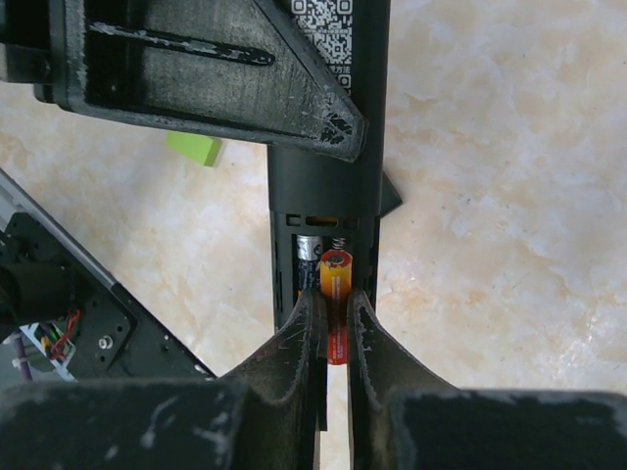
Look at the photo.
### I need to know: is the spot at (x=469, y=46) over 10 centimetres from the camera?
yes

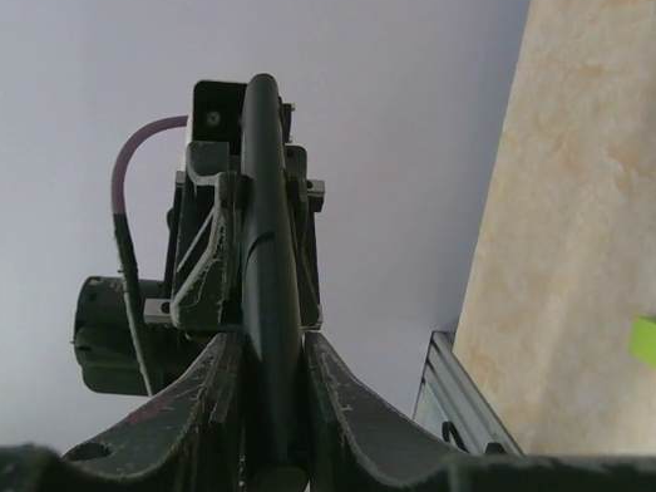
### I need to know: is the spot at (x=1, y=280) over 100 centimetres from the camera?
no

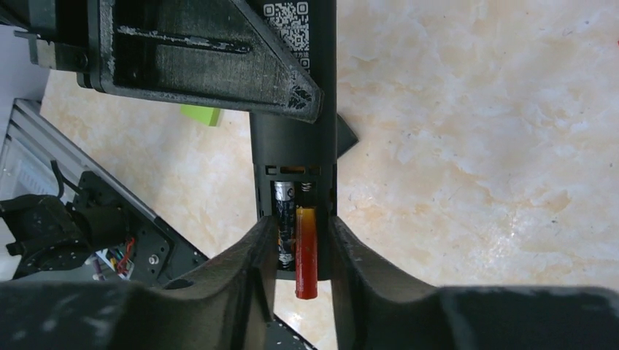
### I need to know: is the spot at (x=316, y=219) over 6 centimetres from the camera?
yes

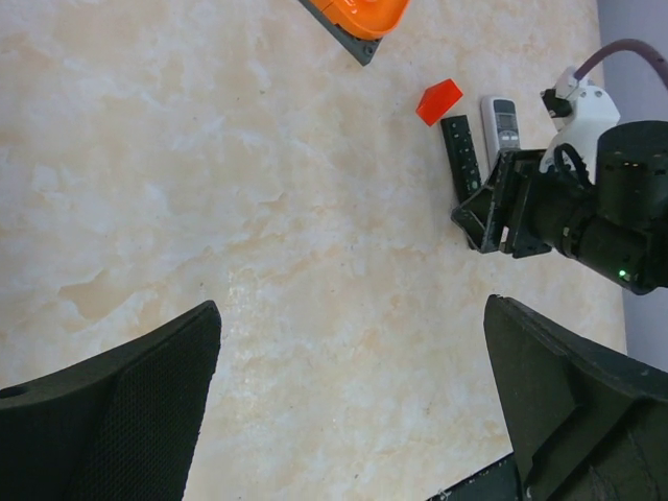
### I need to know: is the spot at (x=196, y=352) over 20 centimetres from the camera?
no

